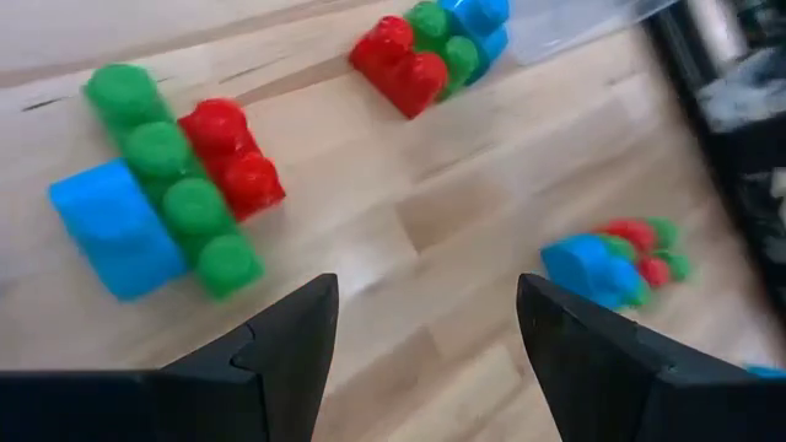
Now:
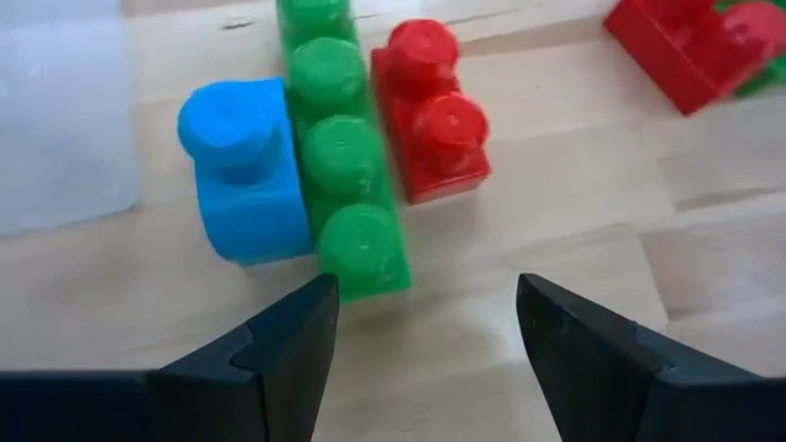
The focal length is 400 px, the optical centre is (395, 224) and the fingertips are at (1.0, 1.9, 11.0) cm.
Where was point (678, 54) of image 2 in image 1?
[395, 83]
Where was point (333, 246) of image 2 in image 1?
[208, 270]
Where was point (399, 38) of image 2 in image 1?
[201, 116]
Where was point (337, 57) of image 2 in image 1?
[163, 137]
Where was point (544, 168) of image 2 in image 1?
[324, 177]
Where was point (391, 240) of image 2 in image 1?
[245, 255]
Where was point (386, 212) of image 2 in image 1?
[235, 237]
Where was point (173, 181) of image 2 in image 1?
[40, 250]
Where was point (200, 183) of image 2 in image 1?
[92, 255]
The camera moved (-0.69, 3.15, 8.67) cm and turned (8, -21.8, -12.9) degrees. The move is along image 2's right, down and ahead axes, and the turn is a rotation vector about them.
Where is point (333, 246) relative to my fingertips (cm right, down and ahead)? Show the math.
Match in image 1: (208, 270)
Lens distortion: small
Without the rotation = (208, 270) rotated by (-8, 21.8, 12.9) degrees = (359, 297)
Parallax in y = 297 - 246 = 51 px
Pixels from centre = 297 - 224 = 73 px
Depth = (focal length · move down - pixels from centre · move ahead) / parallax = (400 · 3.15 - 73 · 8.67) / 51 = (1260 - 632.91) / 51 = 627.09 / 51 = 12.3 cm
Right of the camera = (x - centre x) · depth / focal length = (333 - 395) · 12.3 / 400 = -1.9 cm
Down from the camera = (y - centre y) · depth / focal length = (246 - 224) · 12.3 / 400 = 0.7 cm
Offset = (right, down, depth) - fingertips = (-1.9, 0.7, 12.3) - (1.0, 1.9, 11.0) = (-2.9, -1.2, 1.3) cm
Between the fingers? no
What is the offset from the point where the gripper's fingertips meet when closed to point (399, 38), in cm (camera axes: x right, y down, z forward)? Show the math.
Match in image 1: (201, 116)
Lens distortion: small
Without the rotation = (201, 116) rotated by (-8, 21.8, 12.9) degrees = (387, 161)
Parallax in y = 161 - 38 = 123 px
Pixels from centre = 161 - 224 = -63 px
Depth = (focal length · move down - pixels from centre · move ahead) / parallax = (400 · 3.15 - (-63) · 8.67) / 123 = (1260 - (-546.21)) / 123 = 1806.21 / 123 = 14.7 cm
Right of the camera = (x - centre x) · depth / focal length = (399 - 395) · 14.7 / 400 = 0.1 cm
Down from the camera = (y - centre y) · depth / focal length = (38 - 224) · 14.7 / 400 = -6.8 cm
Offset = (right, down, depth) - fingertips = (0.1, -6.8, 14.7) - (1.0, 1.9, 11.0) = (-0.9, -8.7, 3.7) cm
Between the fingers? no
